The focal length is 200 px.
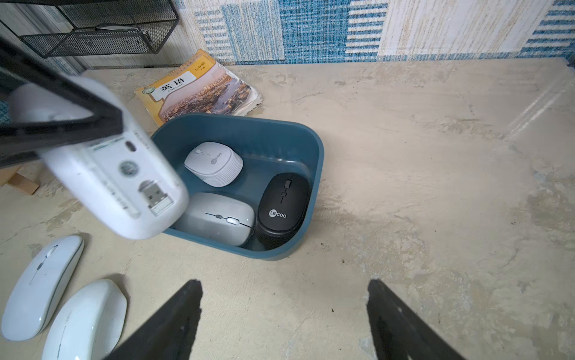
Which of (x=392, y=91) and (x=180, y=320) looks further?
(x=392, y=91)

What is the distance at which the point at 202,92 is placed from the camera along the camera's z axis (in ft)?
1.426

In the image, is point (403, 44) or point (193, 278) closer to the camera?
point (193, 278)

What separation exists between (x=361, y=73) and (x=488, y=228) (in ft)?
1.035

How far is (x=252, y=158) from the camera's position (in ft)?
1.074

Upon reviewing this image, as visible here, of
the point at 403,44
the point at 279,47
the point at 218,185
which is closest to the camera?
the point at 218,185

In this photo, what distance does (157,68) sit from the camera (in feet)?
1.813

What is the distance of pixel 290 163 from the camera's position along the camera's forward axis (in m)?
0.310

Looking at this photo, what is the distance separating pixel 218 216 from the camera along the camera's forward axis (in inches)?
9.95

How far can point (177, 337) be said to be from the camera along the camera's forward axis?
0.259 ft

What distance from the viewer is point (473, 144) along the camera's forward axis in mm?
290

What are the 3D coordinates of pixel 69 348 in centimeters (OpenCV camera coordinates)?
(-21.0, 15.6, 19.8)

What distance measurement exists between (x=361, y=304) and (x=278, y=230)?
0.364 feet

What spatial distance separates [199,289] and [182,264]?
0.625 ft

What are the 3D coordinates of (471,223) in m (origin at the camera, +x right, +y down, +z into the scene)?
(0.219, 0.050, 0.235)

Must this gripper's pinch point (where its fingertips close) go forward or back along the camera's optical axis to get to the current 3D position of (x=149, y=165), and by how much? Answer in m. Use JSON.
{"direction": "forward", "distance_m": 0.058}

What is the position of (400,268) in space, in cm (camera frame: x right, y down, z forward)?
(12.8, 9.2, 22.1)

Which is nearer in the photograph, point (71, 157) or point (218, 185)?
point (71, 157)

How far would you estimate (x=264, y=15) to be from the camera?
1.423 feet

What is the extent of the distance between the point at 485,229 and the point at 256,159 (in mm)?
301

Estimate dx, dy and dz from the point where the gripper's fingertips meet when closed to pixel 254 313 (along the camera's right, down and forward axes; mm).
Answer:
(-33, 85, 123)

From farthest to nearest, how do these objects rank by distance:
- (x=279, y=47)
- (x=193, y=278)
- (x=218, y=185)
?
(x=279, y=47) > (x=218, y=185) > (x=193, y=278)

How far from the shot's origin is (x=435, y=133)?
0.309 metres

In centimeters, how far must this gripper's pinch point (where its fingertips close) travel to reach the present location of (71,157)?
14.5

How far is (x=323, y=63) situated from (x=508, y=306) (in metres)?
0.483

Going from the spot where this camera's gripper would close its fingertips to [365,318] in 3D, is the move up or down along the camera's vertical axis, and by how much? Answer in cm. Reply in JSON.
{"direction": "down", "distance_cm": 8.0}

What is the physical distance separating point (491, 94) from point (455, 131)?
110mm
